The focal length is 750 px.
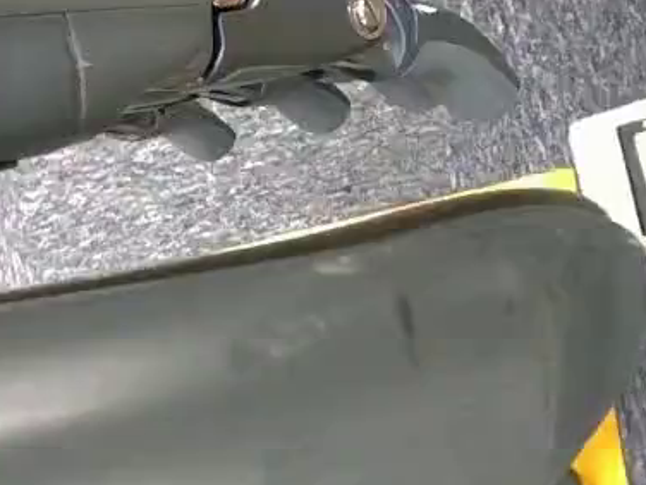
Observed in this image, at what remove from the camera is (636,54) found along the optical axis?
52.5cm

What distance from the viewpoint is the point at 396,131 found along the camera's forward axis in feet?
1.879

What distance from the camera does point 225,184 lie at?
0.616 metres

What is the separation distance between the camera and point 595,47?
53.2 cm

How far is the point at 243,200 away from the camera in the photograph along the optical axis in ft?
2.009

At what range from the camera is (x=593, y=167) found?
20.97 inches

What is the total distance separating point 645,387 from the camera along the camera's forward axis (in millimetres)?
531

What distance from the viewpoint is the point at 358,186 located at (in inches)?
23.04
